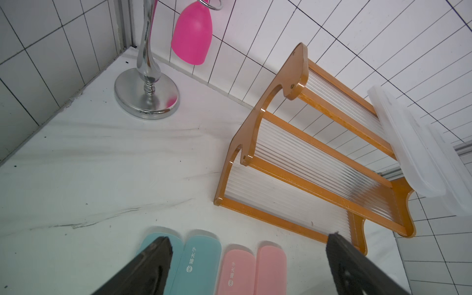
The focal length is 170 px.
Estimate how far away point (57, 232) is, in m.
0.263
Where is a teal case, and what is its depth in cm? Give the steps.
Pixel: (197, 272)
Edges: (179, 263), (217, 270)
Apparent size = sqrt((217 - 179)^2 + (270 - 263)^2) = 39 px
True size ≈ 7.4 cm
Depth = focal length * true size / apparent size = 170 * 7.4 / 39 = 32.3 cm
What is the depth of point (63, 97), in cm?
35.2
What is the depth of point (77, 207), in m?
0.286
